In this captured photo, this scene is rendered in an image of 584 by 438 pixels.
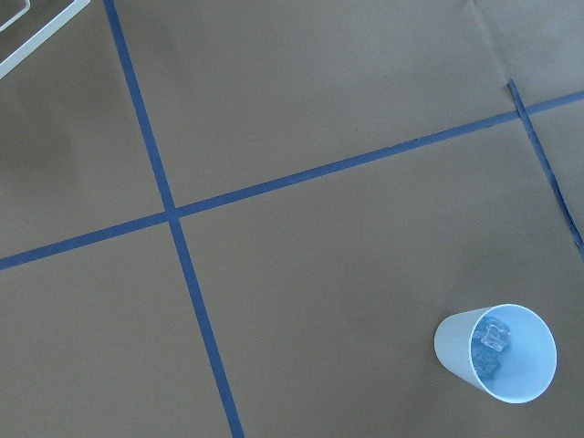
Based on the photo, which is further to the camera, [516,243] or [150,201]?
[516,243]

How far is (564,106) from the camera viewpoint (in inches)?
19.24

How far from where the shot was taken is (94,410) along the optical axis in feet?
1.189

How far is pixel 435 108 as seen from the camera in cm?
46.4

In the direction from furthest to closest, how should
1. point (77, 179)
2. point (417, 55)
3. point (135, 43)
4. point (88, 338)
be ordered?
point (417, 55) → point (135, 43) → point (77, 179) → point (88, 338)

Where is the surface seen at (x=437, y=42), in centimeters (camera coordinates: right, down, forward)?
(16.4, -20.3, 48.0)

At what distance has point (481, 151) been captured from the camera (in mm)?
462

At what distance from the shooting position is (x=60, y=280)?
0.377m

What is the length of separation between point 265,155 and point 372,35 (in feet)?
0.615

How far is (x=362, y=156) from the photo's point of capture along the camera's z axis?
1.449 feet

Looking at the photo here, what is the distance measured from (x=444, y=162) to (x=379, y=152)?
2.87 inches

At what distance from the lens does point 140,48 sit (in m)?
0.429

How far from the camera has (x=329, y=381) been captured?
0.395 m

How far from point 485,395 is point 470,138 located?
26.6cm

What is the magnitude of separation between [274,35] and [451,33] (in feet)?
0.671

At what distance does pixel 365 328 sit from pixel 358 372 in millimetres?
42

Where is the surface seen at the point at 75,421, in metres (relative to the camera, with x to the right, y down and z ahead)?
(-0.184, 0.169, 0.359)

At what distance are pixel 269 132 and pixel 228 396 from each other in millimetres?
255

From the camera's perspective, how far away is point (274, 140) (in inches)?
16.96

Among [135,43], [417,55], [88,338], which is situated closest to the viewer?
[88,338]

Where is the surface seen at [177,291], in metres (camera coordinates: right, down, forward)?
(-0.106, 0.064, 0.390)

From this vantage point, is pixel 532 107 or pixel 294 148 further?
pixel 532 107

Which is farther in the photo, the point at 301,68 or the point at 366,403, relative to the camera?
the point at 301,68
